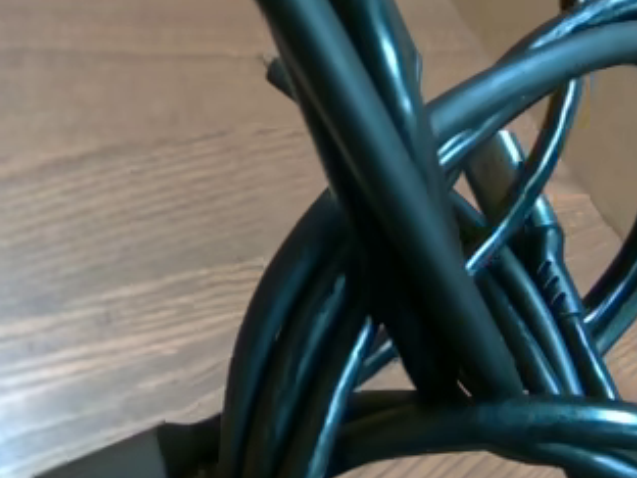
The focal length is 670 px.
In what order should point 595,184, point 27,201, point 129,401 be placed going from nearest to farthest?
point 129,401, point 27,201, point 595,184

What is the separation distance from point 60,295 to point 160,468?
0.363m

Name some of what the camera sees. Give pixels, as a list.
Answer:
- cables (427,248)

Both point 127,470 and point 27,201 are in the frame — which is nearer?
point 127,470

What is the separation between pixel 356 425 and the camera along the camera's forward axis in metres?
0.078

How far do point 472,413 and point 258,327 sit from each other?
2.6 cm

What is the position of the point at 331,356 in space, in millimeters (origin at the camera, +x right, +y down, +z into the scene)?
(1, 14, 76)

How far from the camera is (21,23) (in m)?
0.528

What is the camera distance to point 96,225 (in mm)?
468

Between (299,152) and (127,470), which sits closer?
(127,470)

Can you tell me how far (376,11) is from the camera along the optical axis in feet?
0.204

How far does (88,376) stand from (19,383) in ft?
0.139

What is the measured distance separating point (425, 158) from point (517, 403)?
0.031 meters

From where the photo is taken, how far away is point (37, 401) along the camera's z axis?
0.381 metres

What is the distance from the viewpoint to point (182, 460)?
93 millimetres

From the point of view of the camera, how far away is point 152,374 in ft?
1.413

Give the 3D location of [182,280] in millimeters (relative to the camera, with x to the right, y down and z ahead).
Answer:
(-100, 31, 482)

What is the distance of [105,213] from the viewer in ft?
1.563
